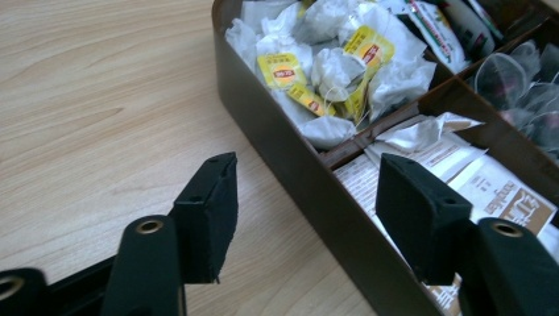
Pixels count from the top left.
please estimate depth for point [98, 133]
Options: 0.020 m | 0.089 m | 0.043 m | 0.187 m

0.187 m

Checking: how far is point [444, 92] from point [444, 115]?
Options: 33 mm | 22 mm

33 mm

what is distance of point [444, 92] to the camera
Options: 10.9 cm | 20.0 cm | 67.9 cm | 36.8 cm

20.0 cm

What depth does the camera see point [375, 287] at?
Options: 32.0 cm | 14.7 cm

14.7 cm

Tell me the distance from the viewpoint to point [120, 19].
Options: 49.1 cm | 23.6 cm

23.6 cm

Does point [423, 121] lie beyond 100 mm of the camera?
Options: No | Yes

Yes

